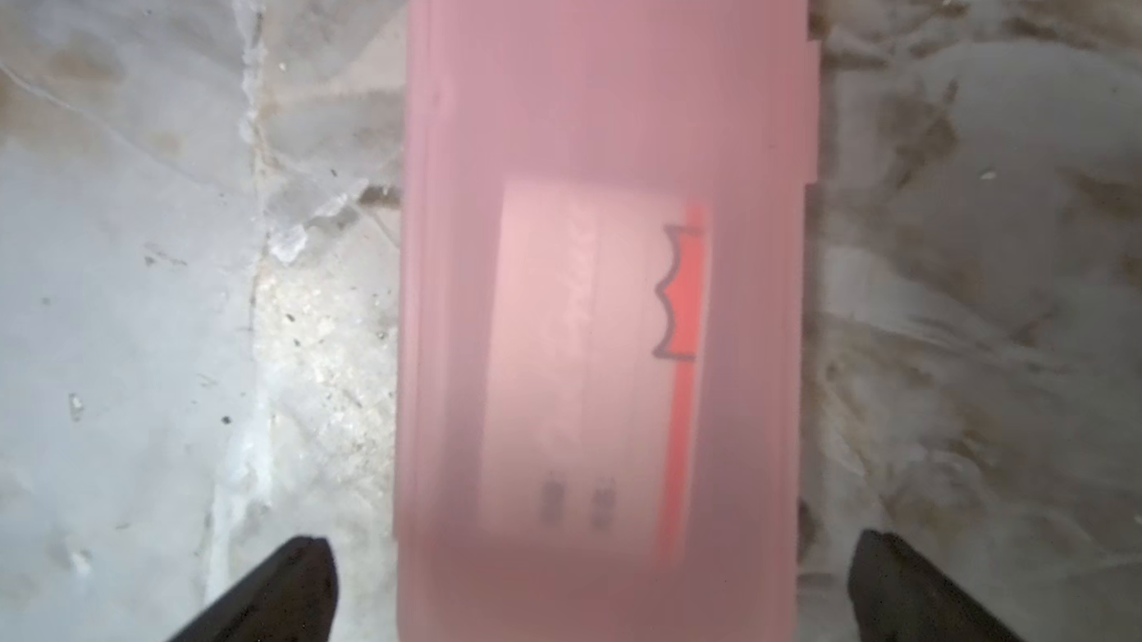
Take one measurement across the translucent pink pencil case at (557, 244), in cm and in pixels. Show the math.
Real span: about 8.5 cm
Endpoints: (404, 240), (801, 252)
Span in pixels = sqrt((801 - 404)^2 + (252 - 240)^2) = 397 px
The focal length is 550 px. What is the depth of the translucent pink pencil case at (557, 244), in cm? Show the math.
Depth = focal length * real span / span in pixels = 550 * 8.5 / 397 = 11.8 cm
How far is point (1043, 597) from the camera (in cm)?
11.8
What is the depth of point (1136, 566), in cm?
11.9
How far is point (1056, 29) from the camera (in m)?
0.121
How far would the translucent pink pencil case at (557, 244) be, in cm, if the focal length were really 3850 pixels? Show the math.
Depth = focal length * real span / span in pixels = 3850 * 8.5 / 397 = 82.4 cm
